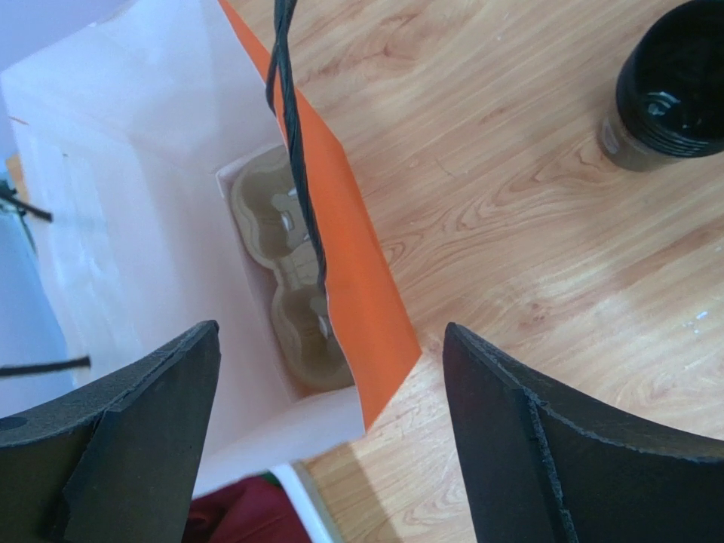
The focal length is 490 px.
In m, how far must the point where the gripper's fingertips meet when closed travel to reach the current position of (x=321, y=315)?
0.299

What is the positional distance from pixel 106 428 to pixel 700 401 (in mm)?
457

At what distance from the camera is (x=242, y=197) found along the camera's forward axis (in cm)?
44.5

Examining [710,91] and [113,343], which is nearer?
[113,343]

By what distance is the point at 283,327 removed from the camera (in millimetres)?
438

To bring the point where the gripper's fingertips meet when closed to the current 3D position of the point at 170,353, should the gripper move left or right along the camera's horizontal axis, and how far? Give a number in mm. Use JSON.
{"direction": "left", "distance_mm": 35}

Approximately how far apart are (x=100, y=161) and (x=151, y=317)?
9.7 cm

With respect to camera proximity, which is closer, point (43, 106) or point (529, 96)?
point (43, 106)

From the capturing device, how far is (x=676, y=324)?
0.408 m

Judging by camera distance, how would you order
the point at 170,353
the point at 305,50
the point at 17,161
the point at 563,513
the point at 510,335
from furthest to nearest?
the point at 17,161 → the point at 305,50 → the point at 510,335 → the point at 170,353 → the point at 563,513

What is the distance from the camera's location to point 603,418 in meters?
0.081

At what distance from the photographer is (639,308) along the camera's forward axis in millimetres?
413

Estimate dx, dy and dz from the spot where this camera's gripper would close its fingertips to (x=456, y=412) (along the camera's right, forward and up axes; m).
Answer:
(0.035, -0.017, -0.017)

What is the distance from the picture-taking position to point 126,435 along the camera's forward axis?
8.0cm

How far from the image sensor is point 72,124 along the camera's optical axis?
0.866 ft

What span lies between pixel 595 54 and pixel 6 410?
63.5 centimetres

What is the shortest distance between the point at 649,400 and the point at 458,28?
0.360 m

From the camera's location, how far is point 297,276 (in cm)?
44.8

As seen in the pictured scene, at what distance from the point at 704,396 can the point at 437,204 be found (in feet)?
0.865

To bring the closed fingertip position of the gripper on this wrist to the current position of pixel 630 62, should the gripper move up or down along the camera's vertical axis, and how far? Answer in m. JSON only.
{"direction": "up", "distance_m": 0.149}

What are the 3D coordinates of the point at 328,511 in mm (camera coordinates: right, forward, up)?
(-32, 448, -222)

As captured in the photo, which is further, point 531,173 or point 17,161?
point 17,161

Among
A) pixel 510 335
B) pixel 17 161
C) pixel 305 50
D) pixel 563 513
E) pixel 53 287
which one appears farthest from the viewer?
pixel 17 161

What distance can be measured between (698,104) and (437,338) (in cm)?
26.4

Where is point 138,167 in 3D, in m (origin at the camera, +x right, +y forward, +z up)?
(-0.149, 0.317, 0.069)

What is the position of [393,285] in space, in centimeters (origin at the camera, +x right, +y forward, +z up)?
(2.7, 43.3, -1.2)

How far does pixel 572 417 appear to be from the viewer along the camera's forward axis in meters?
0.080
